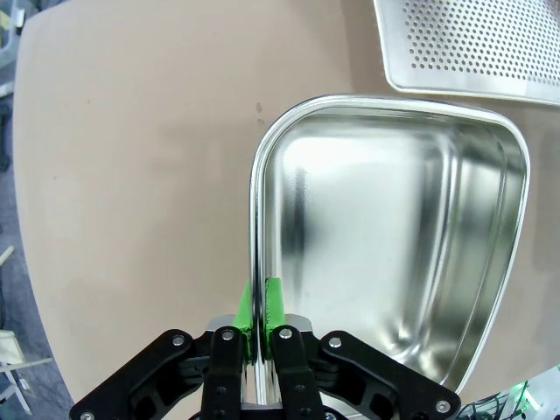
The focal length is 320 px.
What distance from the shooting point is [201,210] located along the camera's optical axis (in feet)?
1.02

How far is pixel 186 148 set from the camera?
0.30 metres

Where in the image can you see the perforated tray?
(472, 43)

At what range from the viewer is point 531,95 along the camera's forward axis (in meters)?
0.24

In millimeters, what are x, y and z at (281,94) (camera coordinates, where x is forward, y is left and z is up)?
(295, -1, 117)

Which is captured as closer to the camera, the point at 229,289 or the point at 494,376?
the point at 229,289

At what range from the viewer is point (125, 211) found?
1.019ft

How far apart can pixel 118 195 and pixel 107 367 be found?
23.3 centimetres

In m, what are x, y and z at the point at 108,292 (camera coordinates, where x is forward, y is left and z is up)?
(0.326, 0.201, -0.091)

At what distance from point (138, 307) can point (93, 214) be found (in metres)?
0.12

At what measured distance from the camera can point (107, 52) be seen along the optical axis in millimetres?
280

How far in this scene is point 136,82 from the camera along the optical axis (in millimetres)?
288

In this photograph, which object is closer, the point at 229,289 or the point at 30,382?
the point at 229,289

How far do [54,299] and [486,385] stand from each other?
634mm

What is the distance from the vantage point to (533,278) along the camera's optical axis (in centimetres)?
33.8

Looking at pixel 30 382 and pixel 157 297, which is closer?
pixel 157 297

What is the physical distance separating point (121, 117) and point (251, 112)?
0.455ft

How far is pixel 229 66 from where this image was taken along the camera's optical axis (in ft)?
0.95
